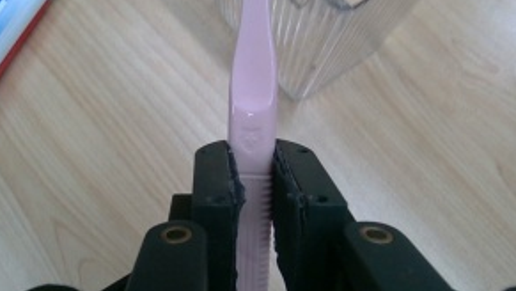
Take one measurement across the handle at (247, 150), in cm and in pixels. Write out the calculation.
Physical size ≈ 1.1 cm
Edge pixels: (230, 150), (273, 151)
Size in the image = √((273 − 230)² + (151 − 150)²) = 43 px
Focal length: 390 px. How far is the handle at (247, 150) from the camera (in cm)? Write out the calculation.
Distance = focal length × physical size ÷ size in the image = 390 × 1.1 ÷ 43 = 10.0 cm
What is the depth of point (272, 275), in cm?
22.6
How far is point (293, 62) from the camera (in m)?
0.213
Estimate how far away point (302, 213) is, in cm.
7.6
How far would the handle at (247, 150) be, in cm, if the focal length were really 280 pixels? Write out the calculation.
Distance = focal length × physical size ÷ size in the image = 280 × 1.1 ÷ 43 = 7.2 cm
